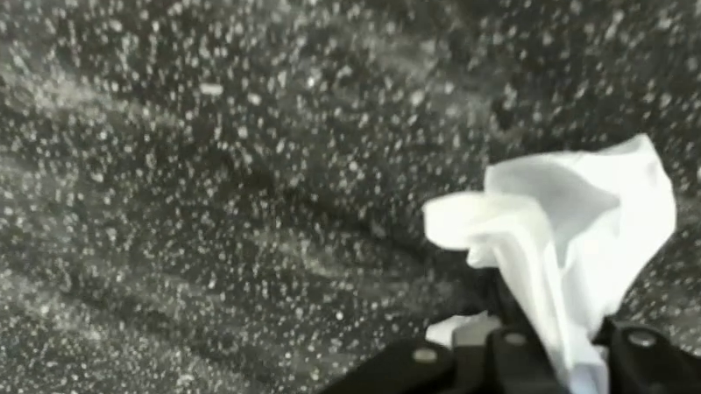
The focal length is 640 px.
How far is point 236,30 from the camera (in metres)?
0.178

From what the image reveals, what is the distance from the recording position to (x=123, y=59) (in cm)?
19.4

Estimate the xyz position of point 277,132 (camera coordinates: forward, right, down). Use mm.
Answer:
(191, -21, -19)

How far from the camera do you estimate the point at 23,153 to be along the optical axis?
22.6 cm

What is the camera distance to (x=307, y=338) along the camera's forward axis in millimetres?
234

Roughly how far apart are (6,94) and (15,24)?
2.6 cm

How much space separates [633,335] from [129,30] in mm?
153

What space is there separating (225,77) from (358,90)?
39 millimetres

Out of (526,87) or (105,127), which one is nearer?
(526,87)

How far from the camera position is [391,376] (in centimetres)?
10.9

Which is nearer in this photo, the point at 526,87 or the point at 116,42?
the point at 526,87

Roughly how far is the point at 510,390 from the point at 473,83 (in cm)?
9.0

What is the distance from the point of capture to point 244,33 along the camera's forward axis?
17.7cm

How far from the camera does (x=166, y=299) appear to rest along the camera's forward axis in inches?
9.66

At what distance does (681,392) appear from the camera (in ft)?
0.302

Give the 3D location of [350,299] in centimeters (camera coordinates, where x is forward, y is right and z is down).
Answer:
(21.8, 0.0, 3.5)

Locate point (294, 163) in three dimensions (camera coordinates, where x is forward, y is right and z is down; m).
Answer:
(0.195, -0.016, -0.010)

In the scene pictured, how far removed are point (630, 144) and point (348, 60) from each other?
7.6 cm

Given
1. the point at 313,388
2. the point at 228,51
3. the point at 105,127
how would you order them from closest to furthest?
1. the point at 228,51
2. the point at 105,127
3. the point at 313,388

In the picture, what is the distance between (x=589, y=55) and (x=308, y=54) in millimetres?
72

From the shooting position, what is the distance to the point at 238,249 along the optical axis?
22.1 cm

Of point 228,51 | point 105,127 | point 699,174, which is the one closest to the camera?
point 699,174

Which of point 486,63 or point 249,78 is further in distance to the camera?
point 249,78
